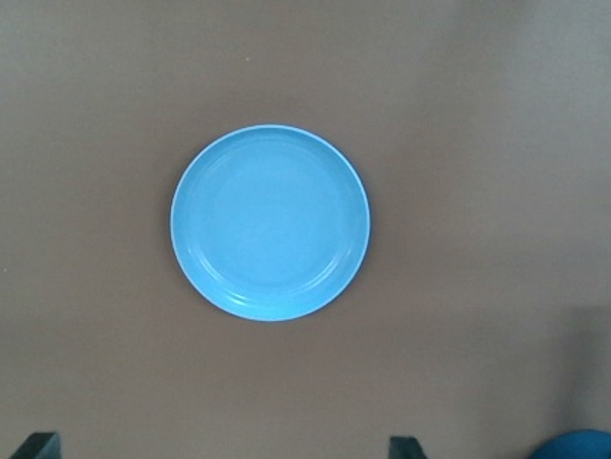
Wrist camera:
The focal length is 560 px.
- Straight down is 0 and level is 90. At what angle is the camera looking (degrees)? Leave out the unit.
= 11
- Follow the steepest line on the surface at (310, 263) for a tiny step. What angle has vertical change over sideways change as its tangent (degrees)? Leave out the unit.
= 3
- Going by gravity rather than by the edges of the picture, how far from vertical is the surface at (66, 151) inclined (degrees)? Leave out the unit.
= 90
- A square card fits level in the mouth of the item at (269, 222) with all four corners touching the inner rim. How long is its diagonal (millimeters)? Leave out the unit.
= 186
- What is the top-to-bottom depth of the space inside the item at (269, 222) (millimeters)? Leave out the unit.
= 11
